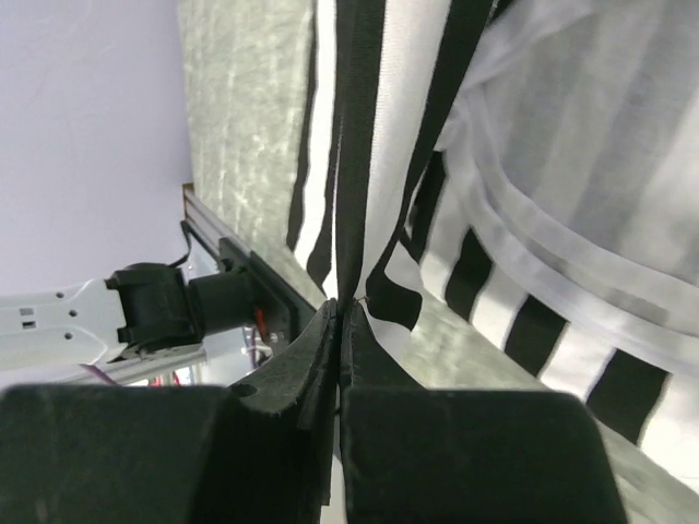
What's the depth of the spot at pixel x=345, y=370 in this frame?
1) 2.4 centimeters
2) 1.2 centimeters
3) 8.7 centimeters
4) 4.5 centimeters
3
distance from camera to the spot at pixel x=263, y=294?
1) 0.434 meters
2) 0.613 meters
1
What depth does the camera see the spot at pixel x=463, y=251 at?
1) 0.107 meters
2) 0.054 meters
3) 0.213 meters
3
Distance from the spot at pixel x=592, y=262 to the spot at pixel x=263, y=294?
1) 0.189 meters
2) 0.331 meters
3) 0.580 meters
2
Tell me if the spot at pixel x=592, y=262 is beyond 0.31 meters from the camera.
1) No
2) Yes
1
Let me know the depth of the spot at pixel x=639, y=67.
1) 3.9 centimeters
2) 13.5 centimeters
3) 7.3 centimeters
2
